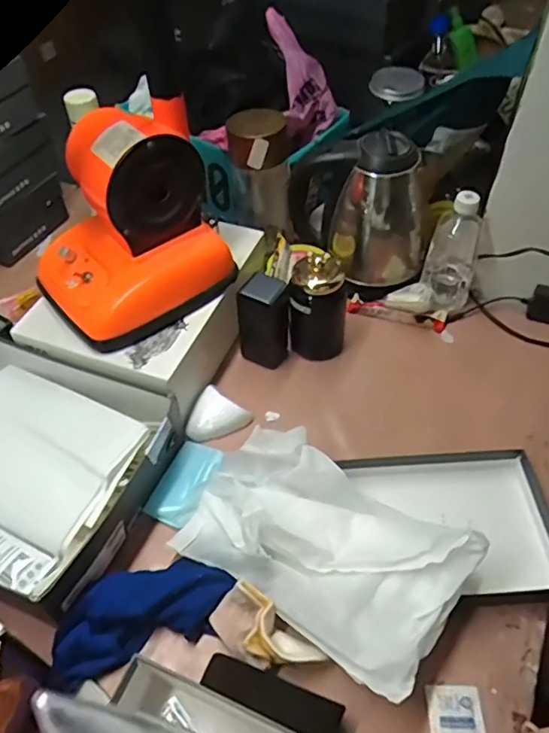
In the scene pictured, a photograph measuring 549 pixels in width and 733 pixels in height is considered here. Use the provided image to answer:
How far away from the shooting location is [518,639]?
577mm

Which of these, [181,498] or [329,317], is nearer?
[181,498]

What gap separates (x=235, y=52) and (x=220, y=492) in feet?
2.309

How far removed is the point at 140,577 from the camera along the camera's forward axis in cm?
59.7

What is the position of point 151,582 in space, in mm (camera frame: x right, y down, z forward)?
(-127, 224, 591)

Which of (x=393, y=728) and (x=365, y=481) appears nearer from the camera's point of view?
(x=393, y=728)

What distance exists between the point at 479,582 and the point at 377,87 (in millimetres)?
784

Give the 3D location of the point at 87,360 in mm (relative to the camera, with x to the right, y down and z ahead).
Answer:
(-224, -8, 684)

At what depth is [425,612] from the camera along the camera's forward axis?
0.556 metres

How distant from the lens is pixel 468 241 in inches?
31.71

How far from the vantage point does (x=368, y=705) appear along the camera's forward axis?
53.5 cm

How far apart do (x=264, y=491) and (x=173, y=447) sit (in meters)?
0.139

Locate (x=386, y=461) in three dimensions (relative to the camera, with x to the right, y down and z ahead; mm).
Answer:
(134, 114, 683)

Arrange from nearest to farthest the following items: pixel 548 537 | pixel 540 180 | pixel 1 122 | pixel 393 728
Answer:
pixel 393 728 < pixel 548 537 < pixel 540 180 < pixel 1 122

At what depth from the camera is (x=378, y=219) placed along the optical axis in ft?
2.722

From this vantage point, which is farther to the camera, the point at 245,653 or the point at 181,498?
the point at 181,498

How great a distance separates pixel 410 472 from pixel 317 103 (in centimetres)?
59.8

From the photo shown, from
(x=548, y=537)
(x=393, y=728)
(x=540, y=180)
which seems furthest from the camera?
(x=540, y=180)

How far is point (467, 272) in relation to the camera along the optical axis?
857mm

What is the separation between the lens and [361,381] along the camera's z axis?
0.798 m

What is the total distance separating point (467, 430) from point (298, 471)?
0.277m

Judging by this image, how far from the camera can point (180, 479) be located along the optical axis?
0.680 meters

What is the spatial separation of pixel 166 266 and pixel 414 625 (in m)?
0.472
